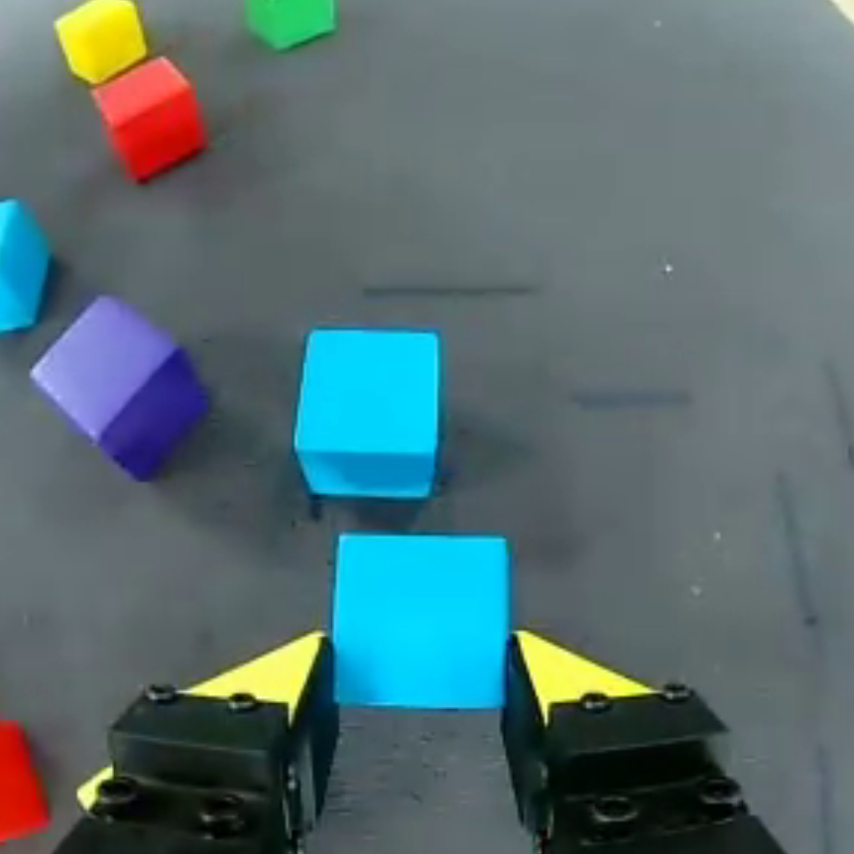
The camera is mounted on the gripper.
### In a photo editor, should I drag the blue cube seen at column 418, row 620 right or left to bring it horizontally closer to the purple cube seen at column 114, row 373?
Left

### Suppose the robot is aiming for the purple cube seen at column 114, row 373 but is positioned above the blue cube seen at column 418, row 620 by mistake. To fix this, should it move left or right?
Left

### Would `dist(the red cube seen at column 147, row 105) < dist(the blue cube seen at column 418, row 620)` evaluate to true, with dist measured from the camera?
No

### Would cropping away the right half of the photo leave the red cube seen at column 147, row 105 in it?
Yes

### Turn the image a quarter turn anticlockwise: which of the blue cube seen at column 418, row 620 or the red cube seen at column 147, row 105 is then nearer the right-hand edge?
The blue cube

